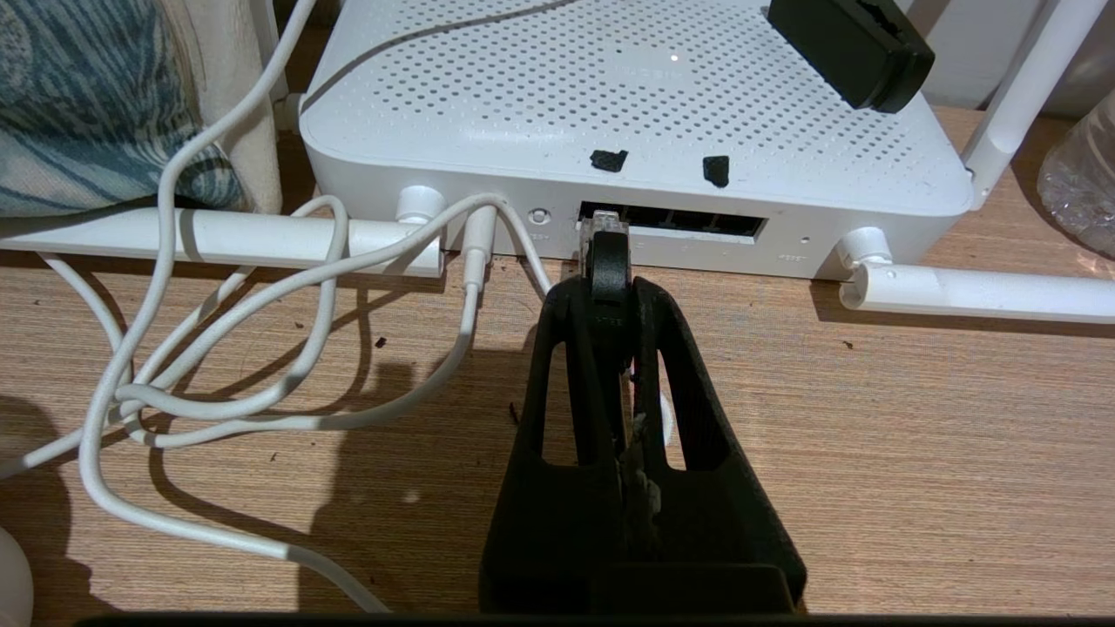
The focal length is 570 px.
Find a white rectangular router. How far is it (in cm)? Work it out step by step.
Location: (470, 110)
Edges: (302, 102), (955, 152)
Apparent size = √((955 - 302)² + (152 - 102)²) = 655 px
True size ≈ 19.9 cm
Distance from the camera = focal length · true size / apparent size = 570 · 19.9 / 655 = 17.3 cm
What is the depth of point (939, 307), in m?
0.160
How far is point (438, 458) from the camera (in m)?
0.144
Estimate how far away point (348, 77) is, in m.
0.166
